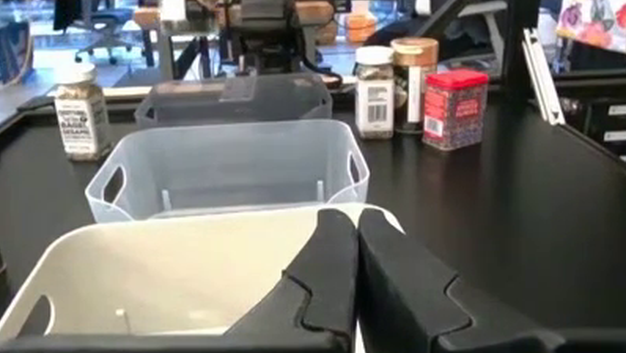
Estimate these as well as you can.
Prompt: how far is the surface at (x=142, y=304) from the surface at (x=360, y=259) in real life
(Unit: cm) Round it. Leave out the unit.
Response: 26

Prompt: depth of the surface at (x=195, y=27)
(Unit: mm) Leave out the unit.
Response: 523

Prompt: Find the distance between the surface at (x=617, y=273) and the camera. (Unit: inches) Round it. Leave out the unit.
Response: 16

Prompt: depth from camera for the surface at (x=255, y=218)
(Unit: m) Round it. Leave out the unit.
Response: 0.31

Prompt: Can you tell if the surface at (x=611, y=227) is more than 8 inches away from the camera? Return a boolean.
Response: true

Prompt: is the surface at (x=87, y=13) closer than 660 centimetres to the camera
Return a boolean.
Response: true

